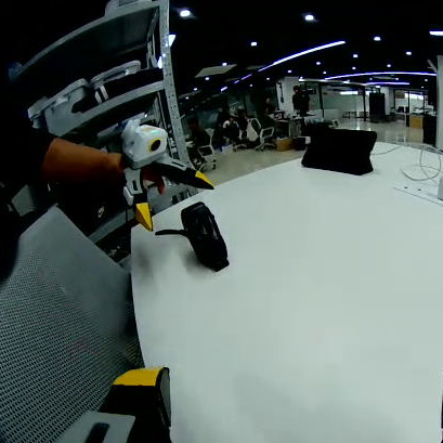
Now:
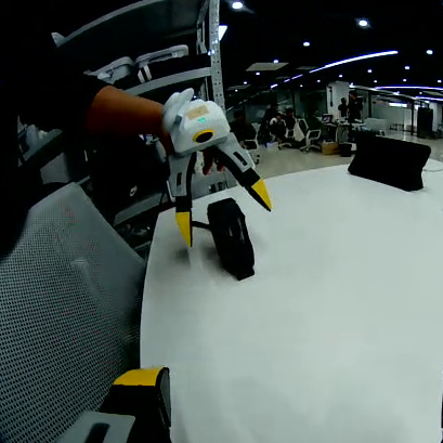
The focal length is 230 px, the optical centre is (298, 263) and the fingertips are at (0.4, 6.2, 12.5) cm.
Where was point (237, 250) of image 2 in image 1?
[212, 246]
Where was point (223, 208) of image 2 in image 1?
[194, 211]
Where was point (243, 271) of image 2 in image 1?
[219, 263]
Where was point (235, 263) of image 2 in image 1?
[211, 257]
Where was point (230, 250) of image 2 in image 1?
[205, 246]
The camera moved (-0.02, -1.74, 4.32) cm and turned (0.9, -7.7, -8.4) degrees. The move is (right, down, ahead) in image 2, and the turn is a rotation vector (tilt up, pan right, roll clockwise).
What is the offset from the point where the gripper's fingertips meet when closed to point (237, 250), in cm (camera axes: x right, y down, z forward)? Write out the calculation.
In image 1: (212, 246)
Lens distortion: too large to triangulate
Estimated depth ≈ 27.9 cm
Right of the camera ≈ -7.6 cm
Down from the camera ≈ -1.6 cm
From the fingertips = (right, down, depth) - fingertips = (-7.6, -1.6, 27.9) - (0.4, 6.2, 12.5) = (-8.0, -7.8, 15.4) cm
Between the fingers? no
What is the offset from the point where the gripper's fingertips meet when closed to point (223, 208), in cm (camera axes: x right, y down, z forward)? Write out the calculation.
In image 1: (194, 211)
Lens distortion: too large to triangulate
Estimated depth ≈ 27.6 cm
Right of the camera ≈ -9.6 cm
Down from the camera ≈ -7.0 cm
From the fingertips = (right, down, depth) - fingertips = (-9.6, -7.0, 27.6) - (0.4, 6.2, 12.5) = (-10.0, -13.2, 15.1) cm
Between the fingers? no
